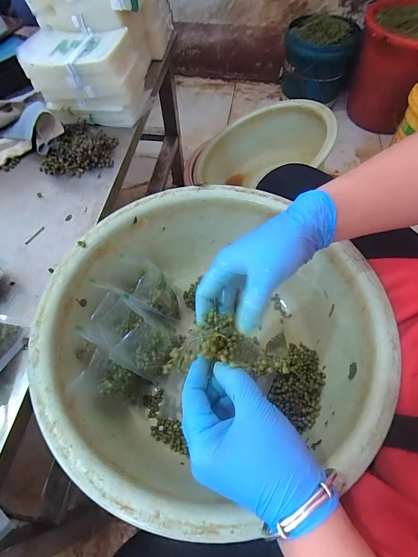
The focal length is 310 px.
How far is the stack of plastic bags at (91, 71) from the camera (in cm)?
51.8
